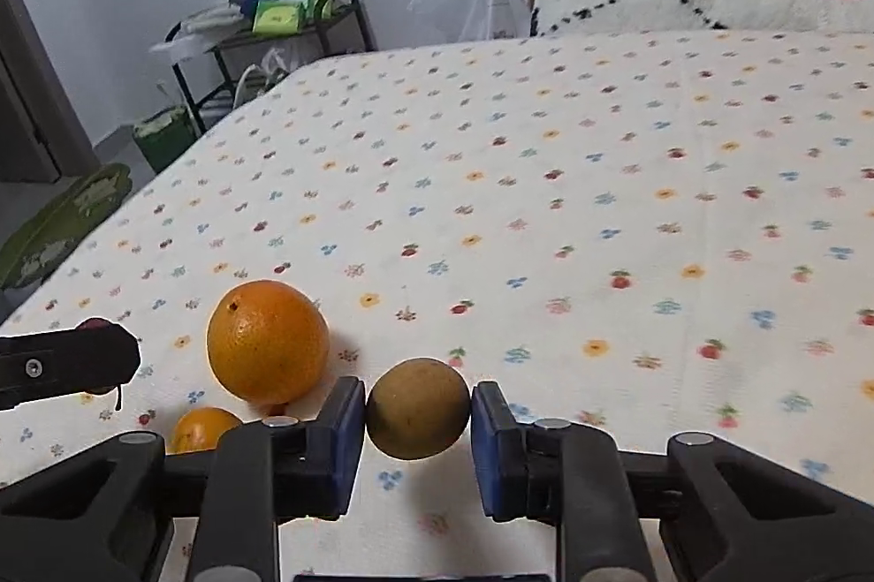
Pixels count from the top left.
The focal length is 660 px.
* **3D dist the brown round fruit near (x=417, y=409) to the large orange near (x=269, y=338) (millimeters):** 85
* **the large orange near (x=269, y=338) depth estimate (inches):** 8
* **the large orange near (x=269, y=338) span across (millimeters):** 42
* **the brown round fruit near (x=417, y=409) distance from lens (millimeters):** 131
